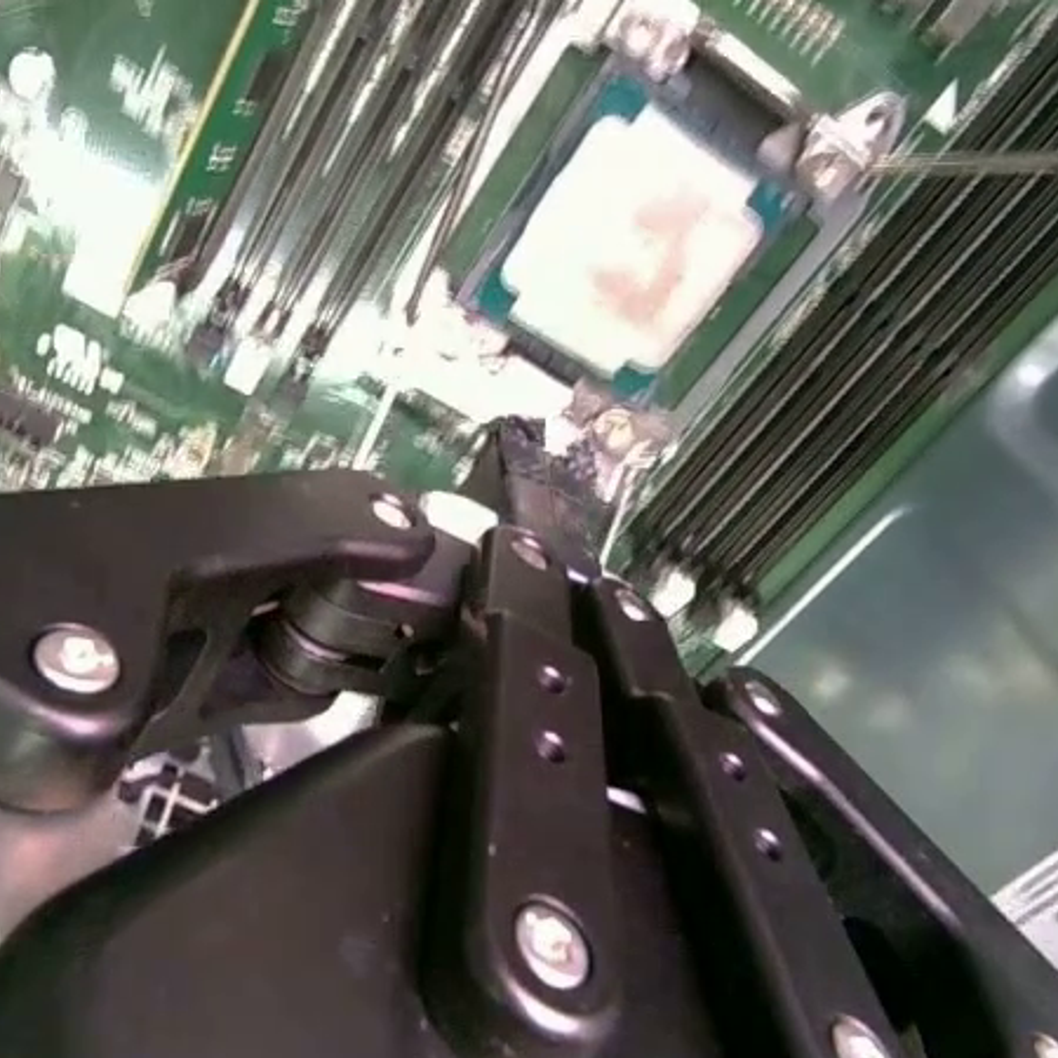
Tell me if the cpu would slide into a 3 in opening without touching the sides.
yes
